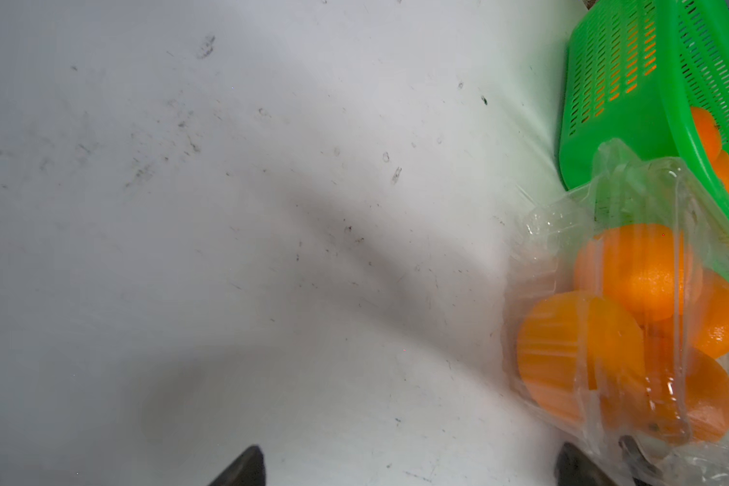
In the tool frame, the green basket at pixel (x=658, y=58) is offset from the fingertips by 15.0 cm right, 10.8 cm up and 16.5 cm forward.
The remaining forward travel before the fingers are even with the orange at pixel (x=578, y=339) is 7.3 cm.
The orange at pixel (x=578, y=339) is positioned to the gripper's right.
